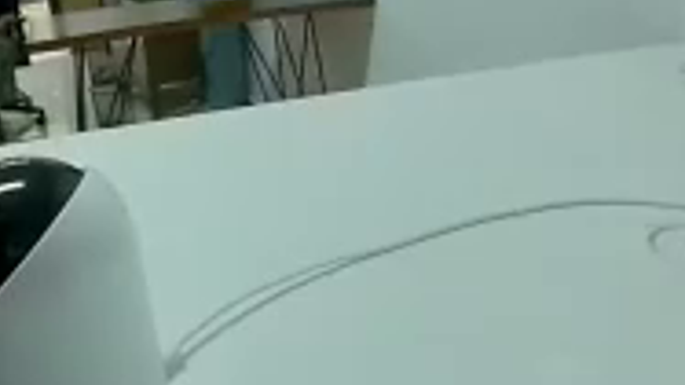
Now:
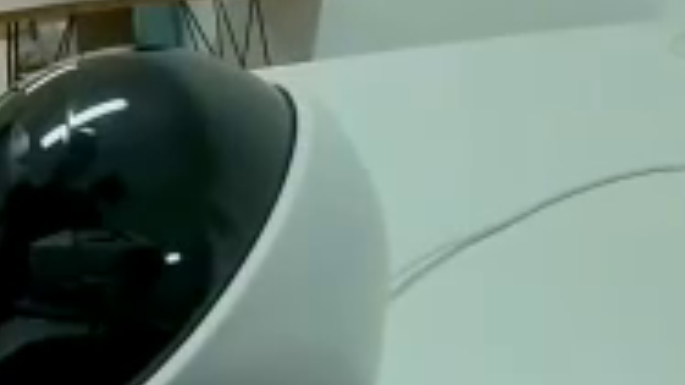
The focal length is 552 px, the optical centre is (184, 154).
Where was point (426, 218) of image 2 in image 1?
[341, 241]
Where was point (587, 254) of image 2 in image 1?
[461, 277]
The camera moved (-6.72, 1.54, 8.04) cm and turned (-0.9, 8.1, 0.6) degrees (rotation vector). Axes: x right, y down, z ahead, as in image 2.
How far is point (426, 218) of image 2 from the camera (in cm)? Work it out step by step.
In image 1: (341, 241)
Lens distortion: too large to triangulate
Depth ≈ 24.8 cm
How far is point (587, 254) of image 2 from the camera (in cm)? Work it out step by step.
In image 1: (461, 277)
Lens distortion: too large to triangulate
Depth ≈ 20.4 cm
